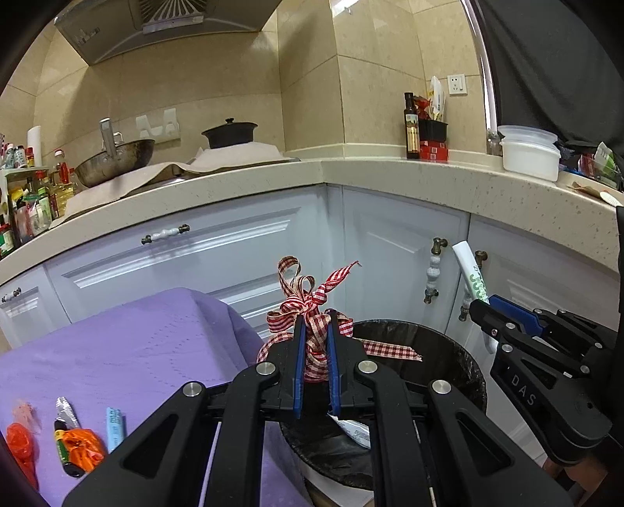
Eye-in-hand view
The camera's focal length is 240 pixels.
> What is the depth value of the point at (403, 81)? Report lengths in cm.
66.8 cm, roughly.
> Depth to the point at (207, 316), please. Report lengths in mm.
It's roughly 360 mm from the lens.
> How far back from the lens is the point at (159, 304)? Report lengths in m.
Close to 0.325 m.
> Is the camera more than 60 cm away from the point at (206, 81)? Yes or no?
Yes
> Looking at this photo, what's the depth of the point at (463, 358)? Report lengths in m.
Maybe 0.273 m.
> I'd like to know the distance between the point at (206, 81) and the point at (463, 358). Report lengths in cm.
~126.6 cm
